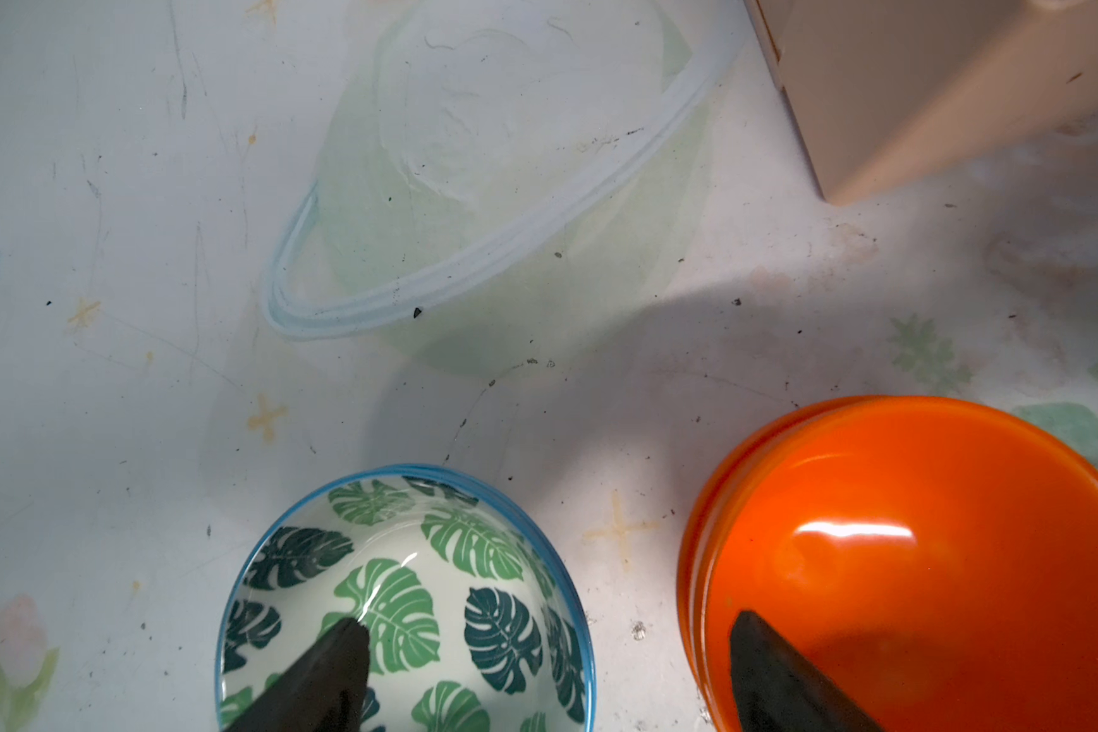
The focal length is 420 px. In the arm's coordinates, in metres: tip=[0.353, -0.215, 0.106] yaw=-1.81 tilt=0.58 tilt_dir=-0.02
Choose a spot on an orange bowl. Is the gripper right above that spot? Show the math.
Orange bowl: at (928, 543)
Where the gripper would land: (563, 566)
Gap right in the picture ≈ 0.117 m
Gap up in the picture ≈ 0.003 m
Picture right, in the arm's axes = (cos(yaw), sin(yaw)) = (cos(-1.81), sin(-1.81)) = (-0.237, -0.972)
Picture up, in the arm's axes = (-sin(yaw), cos(yaw)) = (0.972, -0.237)
Move = gap right · picture right + gap up · picture up = 0.117 · (-0.237, -0.972) + 0.003 · (0.972, -0.237) = (-0.025, -0.114) m
Goal = tip + move = (0.353, -0.215) + (-0.025, -0.114) = (0.328, -0.329) m
Length of the move = √((-0.025)² + (-0.114)²) = 0.117 m
Lined up (within 0.02 m)? 0.117 ≥ 0.02, so no
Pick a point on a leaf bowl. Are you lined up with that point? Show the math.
Leaf bowl: at (406, 549)
Where the gripper would land: (563, 566)
Gap right in the picture ≈ -0.069 m
Gap up in the picture ≈ -0.009 m (measured in the arm's xy plane; from this camera angle, the point appears above the landing spot)
Picture right, in the arm's axes = (cos(yaw), sin(yaw)) = (cos(-1.81), sin(-1.81)) = (-0.237, -0.972)
Picture up, in the arm's axes = (-sin(yaw), cos(yaw)) = (0.972, -0.237)
Move = gap right · picture right + gap up · picture up = -0.069 · (-0.237, -0.972) + (-0.009) · (0.972, -0.237) = (0.008, 0.069) m
Goal = tip + move = (0.353, -0.215) + (0.008, 0.069) = (0.361, -0.146) m
Length of the move = √(0.008² + 0.069²) = 0.069 m
Lined up (within 0.02 m)? 0.069 ≥ 0.02, so no
